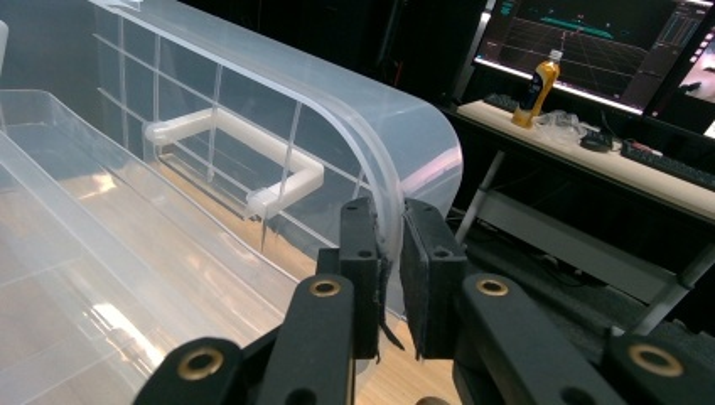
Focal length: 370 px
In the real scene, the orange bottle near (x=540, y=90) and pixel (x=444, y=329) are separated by 116.9 cm, point to point.
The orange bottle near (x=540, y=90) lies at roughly 106.7 cm from the camera.
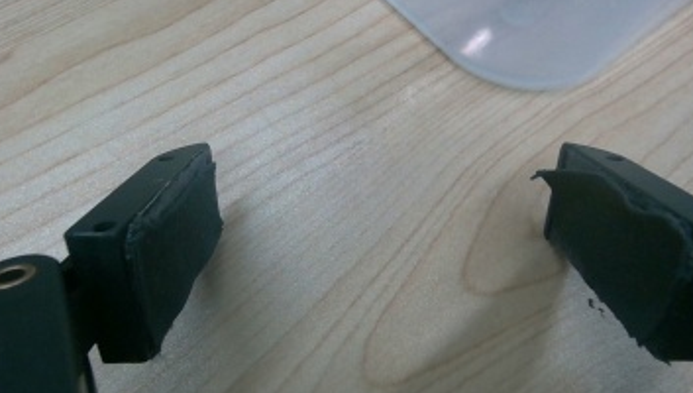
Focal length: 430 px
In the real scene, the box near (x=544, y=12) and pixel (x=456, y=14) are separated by 2.8 cm, point to point.
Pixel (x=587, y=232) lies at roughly 8.0 cm from the camera.
